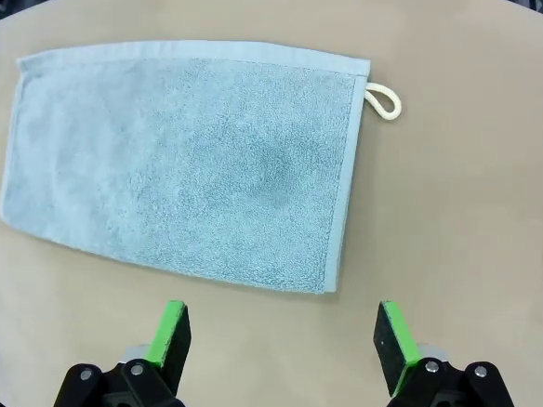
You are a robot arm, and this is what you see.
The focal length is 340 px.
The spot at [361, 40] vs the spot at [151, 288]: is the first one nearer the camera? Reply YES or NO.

YES.

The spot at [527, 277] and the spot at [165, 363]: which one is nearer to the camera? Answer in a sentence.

That's the spot at [165, 363].

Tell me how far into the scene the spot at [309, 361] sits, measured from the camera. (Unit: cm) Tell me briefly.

Depth: 26.0 cm.

